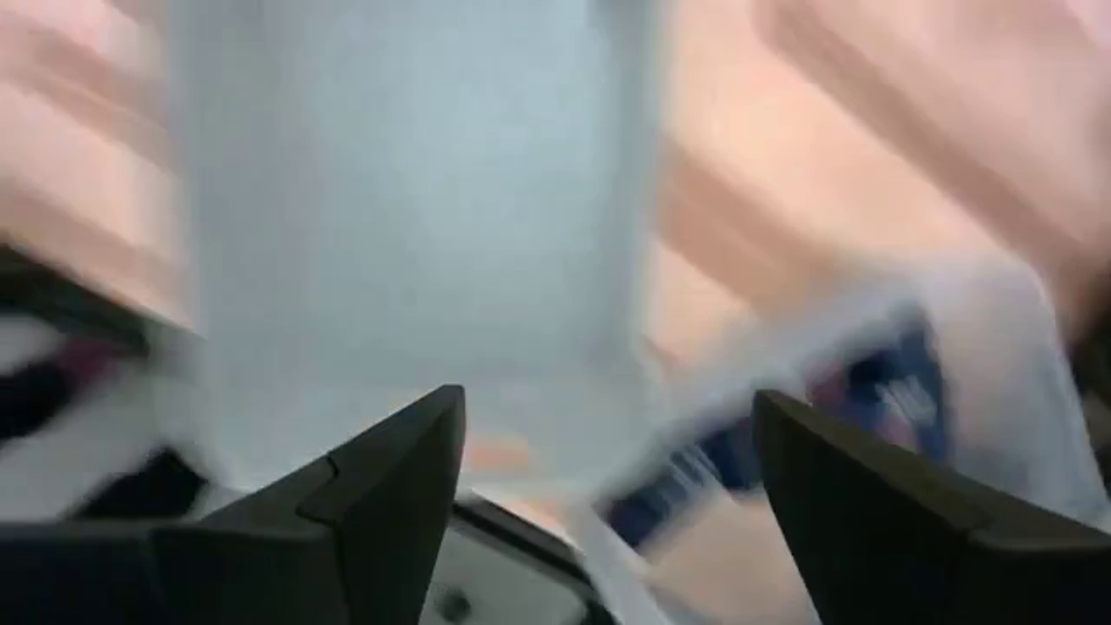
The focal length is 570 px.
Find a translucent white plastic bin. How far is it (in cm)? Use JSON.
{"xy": [414, 138], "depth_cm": 22.3}
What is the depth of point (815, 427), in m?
0.09
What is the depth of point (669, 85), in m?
0.23
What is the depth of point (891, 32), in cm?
23.2
